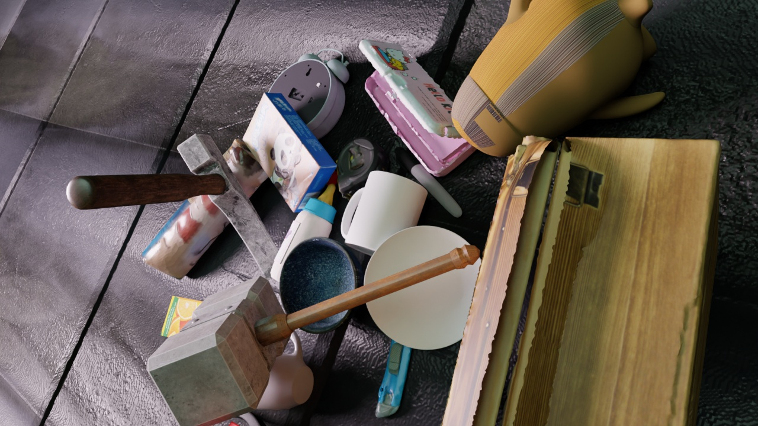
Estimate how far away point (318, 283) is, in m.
0.63
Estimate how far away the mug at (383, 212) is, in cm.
65.9
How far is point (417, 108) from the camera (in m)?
0.63
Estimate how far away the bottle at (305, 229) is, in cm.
71.5
